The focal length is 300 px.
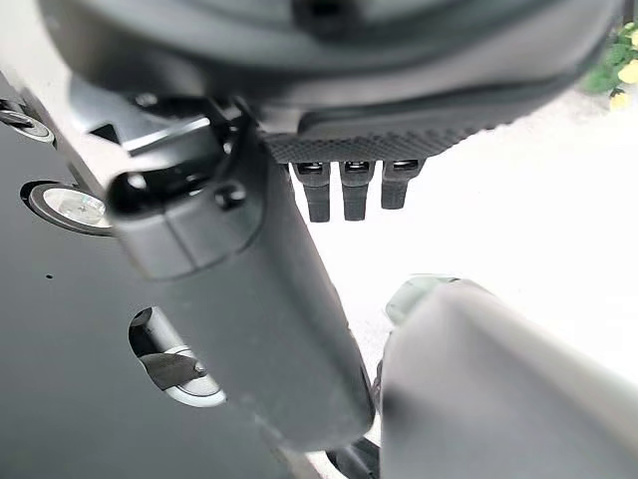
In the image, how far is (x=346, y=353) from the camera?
2.88 inches

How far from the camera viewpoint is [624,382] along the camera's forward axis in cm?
11.2

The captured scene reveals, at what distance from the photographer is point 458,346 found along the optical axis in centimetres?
14.9

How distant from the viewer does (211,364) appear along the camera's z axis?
2.43 inches

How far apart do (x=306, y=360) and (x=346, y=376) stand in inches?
0.57

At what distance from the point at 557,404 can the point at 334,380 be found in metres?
0.095

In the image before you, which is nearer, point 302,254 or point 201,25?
point 201,25

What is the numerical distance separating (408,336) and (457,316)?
3.0 cm

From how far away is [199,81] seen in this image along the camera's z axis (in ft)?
0.153

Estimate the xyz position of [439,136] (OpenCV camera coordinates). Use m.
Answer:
(0.029, -0.027, 0.071)

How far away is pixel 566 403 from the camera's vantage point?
0.348 feet

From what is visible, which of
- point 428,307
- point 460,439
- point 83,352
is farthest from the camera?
point 83,352

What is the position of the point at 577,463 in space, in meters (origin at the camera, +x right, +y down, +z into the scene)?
(0.082, 0.067, 0.090)

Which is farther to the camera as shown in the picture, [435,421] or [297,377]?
[435,421]

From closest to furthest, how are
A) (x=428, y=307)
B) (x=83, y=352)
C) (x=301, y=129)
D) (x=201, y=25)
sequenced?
(x=201, y=25) → (x=301, y=129) → (x=428, y=307) → (x=83, y=352)

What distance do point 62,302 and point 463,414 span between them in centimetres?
58.0

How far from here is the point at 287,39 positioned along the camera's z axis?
0.135 feet

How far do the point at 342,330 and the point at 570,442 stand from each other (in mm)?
92

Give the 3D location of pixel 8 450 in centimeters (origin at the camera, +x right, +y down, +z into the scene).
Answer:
(-31.8, 21.1, 29.7)

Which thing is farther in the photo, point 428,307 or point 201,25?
point 428,307

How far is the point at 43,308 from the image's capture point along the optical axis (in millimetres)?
443

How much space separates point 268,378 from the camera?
0.213 feet

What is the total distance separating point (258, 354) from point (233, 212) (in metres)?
0.031
